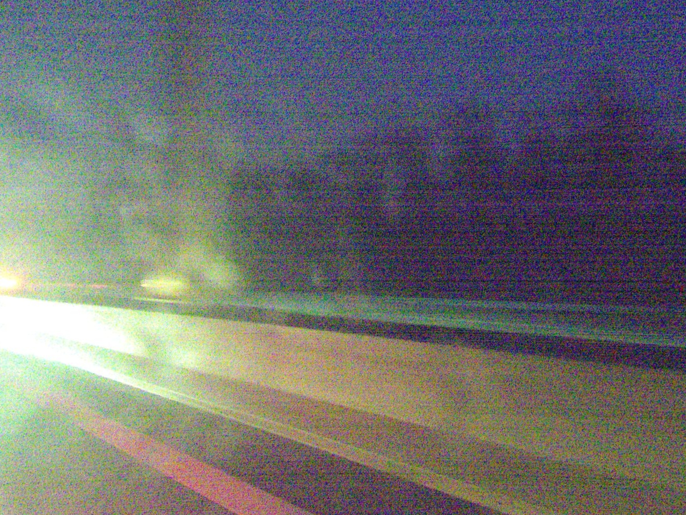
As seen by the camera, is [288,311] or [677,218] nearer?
[288,311]

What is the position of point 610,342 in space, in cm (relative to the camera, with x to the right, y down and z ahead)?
(245, 76, 445)

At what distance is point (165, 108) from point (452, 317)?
432 centimetres

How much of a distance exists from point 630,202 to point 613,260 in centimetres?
623

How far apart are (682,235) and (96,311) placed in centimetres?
7106

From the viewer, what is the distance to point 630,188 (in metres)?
45.4

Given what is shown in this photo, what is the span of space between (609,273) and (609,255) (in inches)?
80.4

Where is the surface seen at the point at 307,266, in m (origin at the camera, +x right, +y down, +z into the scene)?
(-0.18, 0.05, 2.68)

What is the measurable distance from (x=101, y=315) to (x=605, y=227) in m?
51.4

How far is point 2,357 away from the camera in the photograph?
475 inches

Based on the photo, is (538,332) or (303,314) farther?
(303,314)

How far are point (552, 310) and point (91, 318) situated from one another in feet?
61.0

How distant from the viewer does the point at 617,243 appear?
48.6m

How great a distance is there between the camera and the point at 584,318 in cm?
2088

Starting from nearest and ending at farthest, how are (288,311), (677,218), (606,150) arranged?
1. (288,311)
2. (606,150)
3. (677,218)

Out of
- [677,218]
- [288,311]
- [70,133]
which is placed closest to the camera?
[70,133]

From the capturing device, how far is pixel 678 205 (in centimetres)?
6183

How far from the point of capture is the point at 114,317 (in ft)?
25.0

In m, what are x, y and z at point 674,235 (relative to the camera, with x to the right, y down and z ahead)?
(42.80, -2.77, 62.17)

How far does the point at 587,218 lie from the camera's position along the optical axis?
49.3m

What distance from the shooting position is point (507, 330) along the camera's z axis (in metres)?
5.18

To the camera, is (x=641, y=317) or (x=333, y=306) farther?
(x=641, y=317)

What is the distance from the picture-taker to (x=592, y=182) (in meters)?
47.4
